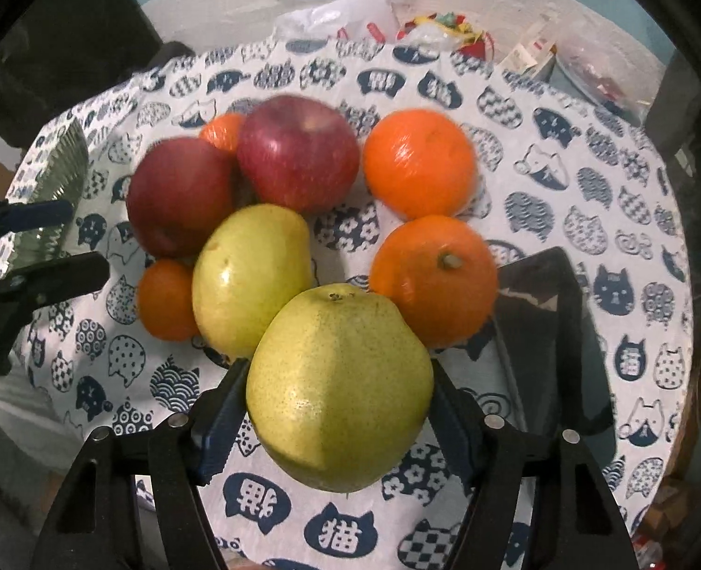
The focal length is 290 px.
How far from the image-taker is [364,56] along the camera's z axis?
0.626 ft

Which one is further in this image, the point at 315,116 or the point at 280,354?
the point at 315,116

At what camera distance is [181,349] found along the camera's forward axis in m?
0.160

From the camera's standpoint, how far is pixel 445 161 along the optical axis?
4.98 inches

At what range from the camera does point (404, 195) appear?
0.139 metres

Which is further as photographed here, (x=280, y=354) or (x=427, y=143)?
(x=427, y=143)

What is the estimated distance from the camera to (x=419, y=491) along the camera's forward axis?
12.4 cm

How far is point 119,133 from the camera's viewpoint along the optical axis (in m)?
0.193

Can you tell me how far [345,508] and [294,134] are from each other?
193 mm

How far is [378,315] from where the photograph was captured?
9.0 cm

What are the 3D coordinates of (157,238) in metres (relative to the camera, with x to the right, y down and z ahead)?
(-0.106, -0.027, 0.132)

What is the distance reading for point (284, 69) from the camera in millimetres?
201

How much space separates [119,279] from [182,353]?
9.1cm

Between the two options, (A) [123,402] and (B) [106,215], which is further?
(B) [106,215]

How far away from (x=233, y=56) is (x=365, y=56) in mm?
138

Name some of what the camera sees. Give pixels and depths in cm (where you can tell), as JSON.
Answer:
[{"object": "green pear", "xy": [341, 390], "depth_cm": 7.6}, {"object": "cat-print tablecloth", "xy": [580, 212]}]

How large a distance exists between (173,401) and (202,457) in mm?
115

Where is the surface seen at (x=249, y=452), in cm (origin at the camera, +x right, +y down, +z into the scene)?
(-5.6, 9.3, 13.3)
